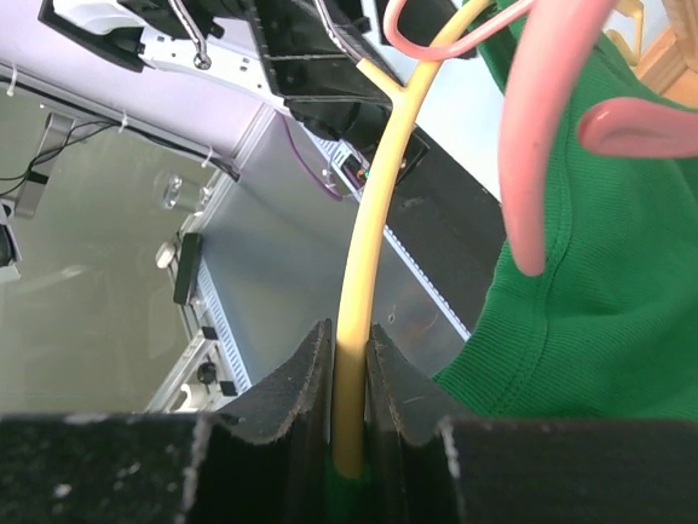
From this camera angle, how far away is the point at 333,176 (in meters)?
0.727

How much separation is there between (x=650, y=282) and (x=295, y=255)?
596 millimetres

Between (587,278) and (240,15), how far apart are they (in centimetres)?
28.1

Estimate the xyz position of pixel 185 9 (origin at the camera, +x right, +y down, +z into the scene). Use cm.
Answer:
(-12.4, -19.2, 36.0)

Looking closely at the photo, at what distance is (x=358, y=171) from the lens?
687mm

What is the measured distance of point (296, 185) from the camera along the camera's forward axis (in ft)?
2.596

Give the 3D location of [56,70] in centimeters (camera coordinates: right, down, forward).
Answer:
(-44.4, -29.0, 71.7)

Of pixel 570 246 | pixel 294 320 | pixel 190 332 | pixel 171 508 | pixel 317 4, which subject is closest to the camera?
pixel 171 508

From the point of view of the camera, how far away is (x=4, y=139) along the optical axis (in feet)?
2.417

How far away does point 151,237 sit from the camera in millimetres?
1012

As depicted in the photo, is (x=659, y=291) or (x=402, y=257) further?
(x=402, y=257)

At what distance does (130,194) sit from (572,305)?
90.1 centimetres

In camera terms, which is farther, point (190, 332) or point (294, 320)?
point (190, 332)

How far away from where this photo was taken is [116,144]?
82.7cm

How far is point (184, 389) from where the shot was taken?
0.854m

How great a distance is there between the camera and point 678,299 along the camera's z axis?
19.6cm

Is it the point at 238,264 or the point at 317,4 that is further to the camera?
the point at 238,264

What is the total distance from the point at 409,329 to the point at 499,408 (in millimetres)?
409

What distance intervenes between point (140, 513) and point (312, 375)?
0.216 feet

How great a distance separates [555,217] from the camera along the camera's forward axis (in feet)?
0.633

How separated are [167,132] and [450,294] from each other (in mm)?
599

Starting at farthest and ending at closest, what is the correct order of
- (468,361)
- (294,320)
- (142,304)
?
(142,304)
(294,320)
(468,361)

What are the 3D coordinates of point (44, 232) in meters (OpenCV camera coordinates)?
(-0.574, -0.055, 0.888)
